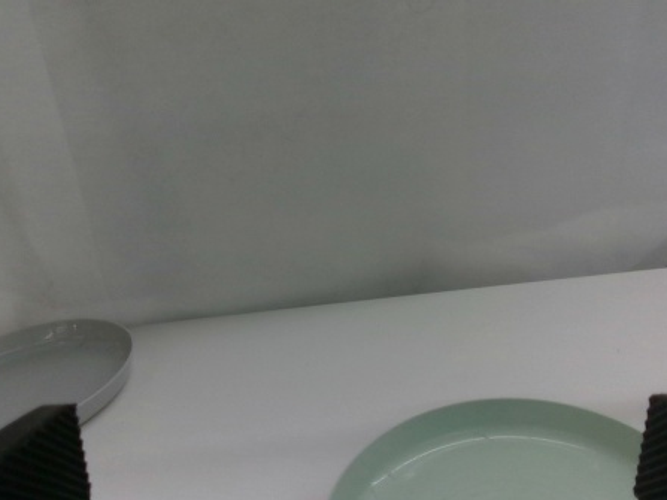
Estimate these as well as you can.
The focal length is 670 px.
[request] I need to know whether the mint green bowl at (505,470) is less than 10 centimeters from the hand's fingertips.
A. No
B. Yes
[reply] A.
